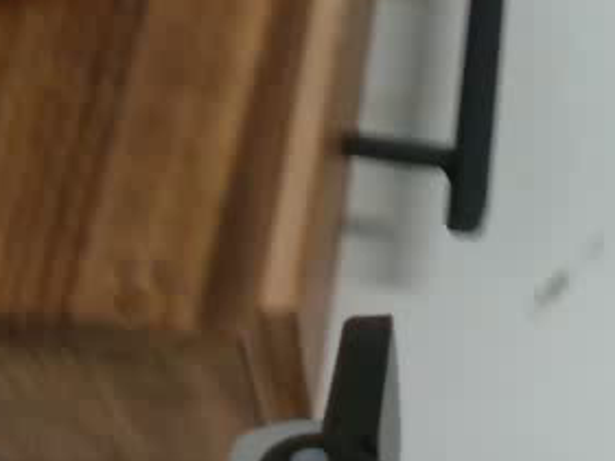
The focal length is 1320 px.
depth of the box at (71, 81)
Estimated at 39.4 cm.
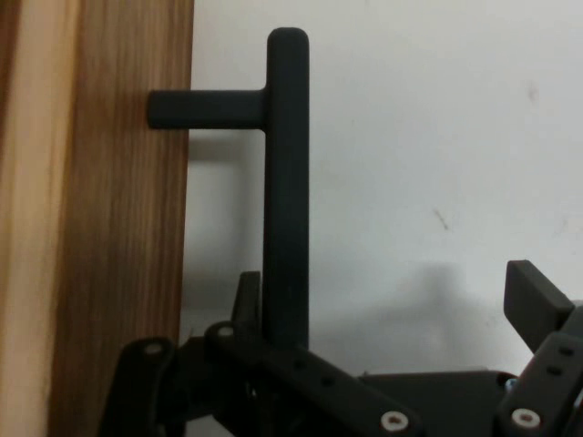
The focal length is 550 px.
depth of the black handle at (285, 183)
Estimated at 15.9 cm.
